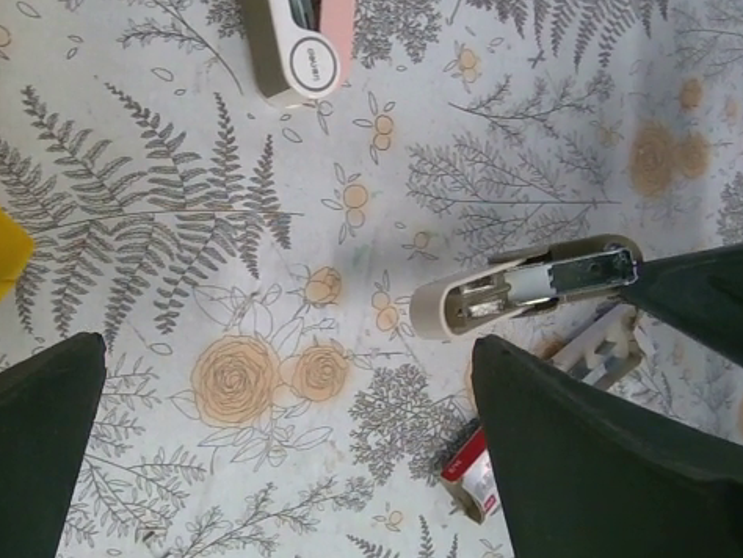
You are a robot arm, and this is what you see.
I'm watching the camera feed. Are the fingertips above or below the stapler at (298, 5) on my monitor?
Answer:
Below.
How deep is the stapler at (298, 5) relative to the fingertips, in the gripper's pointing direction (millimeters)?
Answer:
About 151 mm.
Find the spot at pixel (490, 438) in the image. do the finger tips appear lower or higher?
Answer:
Higher.
